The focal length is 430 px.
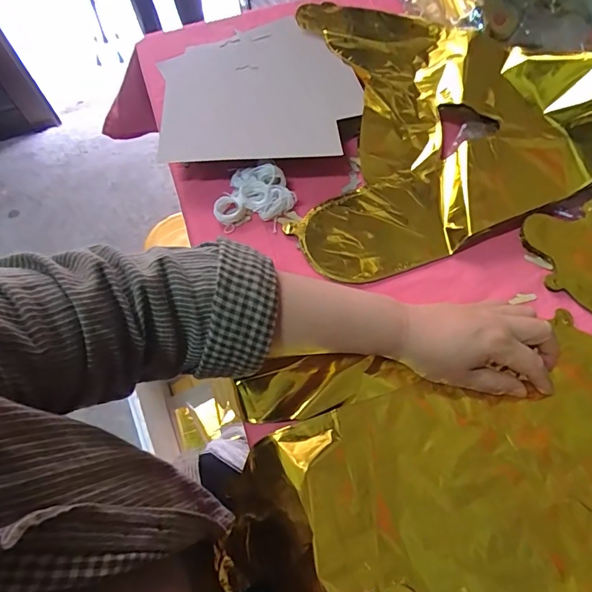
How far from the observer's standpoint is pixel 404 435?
341 millimetres

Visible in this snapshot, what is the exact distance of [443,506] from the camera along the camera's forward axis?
0.32 meters

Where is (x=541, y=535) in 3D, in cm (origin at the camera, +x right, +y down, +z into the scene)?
(17.6, 17.1, 30.6)

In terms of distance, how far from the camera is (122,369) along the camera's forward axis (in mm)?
288

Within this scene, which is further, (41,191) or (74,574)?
(41,191)

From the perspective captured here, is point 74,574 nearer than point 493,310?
Yes

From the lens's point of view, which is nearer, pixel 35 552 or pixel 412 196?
pixel 35 552

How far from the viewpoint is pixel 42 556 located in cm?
19.6

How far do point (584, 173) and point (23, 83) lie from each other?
6.243 feet

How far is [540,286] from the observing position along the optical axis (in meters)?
0.41

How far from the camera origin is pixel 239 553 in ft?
1.07

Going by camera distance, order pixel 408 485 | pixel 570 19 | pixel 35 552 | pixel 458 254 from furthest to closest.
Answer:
1. pixel 570 19
2. pixel 458 254
3. pixel 408 485
4. pixel 35 552

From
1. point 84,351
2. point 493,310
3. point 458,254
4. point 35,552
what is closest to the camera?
point 35,552

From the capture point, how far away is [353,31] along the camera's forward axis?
53.1cm

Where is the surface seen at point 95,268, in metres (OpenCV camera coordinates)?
(-0.135, -0.019, 0.287)

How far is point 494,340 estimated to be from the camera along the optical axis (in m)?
0.33

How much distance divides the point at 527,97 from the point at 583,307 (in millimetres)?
242

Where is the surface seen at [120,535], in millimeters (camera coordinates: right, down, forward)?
(-94, 128, 229)

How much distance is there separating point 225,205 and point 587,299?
361 mm

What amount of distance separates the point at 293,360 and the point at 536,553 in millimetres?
222

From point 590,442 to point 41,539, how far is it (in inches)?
15.14

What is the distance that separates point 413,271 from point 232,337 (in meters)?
0.20

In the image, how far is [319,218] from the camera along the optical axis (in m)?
0.45
